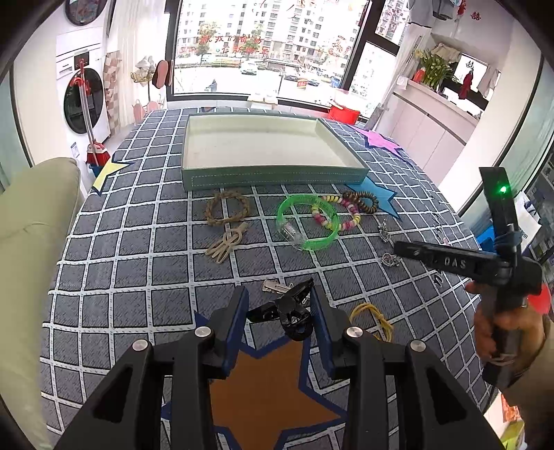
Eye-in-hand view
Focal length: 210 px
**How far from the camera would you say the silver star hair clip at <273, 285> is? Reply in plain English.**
Depth: 7.6 inches.

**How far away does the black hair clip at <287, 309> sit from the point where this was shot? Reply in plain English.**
I'd say 4.2 inches.

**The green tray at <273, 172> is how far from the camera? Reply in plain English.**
10.8 inches.

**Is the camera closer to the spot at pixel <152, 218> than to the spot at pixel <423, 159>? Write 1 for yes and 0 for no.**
1

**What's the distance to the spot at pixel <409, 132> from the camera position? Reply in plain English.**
It's roughly 61.4 inches from the lens.

